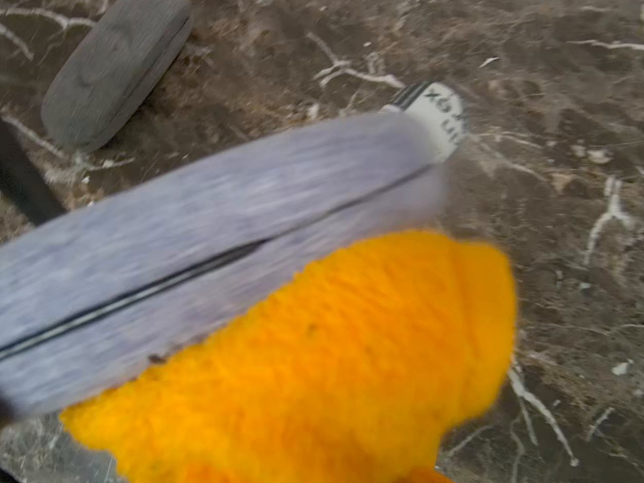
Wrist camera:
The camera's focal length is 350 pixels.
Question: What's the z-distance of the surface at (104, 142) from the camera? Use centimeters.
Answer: 27.8 centimeters.

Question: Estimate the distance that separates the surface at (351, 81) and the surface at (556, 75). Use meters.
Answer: 0.166 meters.

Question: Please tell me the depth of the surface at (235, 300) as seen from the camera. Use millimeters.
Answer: 65 millimeters.

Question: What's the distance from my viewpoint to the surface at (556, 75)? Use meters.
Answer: 0.321 meters.

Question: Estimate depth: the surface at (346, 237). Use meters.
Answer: 0.069 meters.

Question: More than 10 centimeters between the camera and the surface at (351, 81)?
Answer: Yes.

